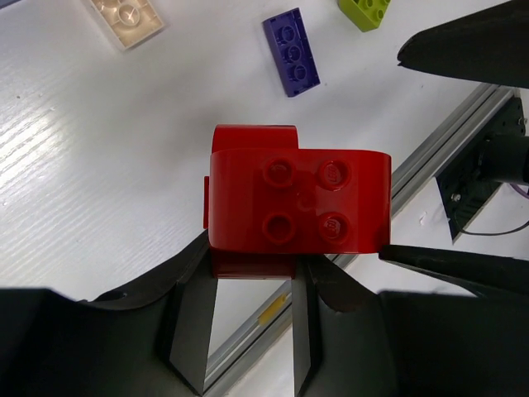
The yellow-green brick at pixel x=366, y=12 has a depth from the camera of 288 millimeters.
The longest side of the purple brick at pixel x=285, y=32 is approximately 63 millimeters.
